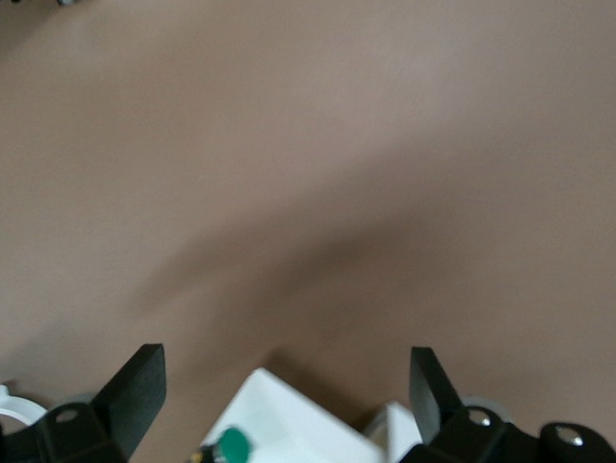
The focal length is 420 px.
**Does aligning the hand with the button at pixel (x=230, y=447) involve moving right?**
No

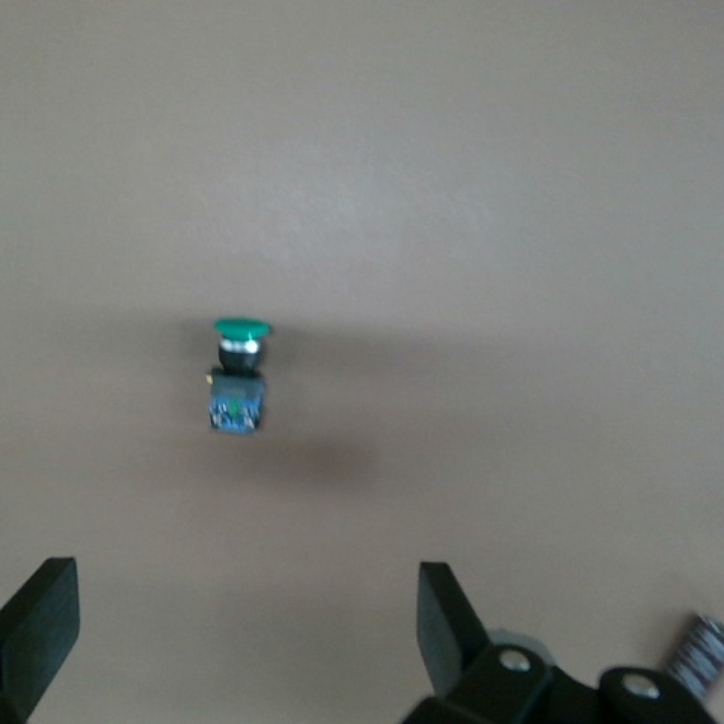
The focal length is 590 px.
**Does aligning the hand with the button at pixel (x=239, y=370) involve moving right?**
No

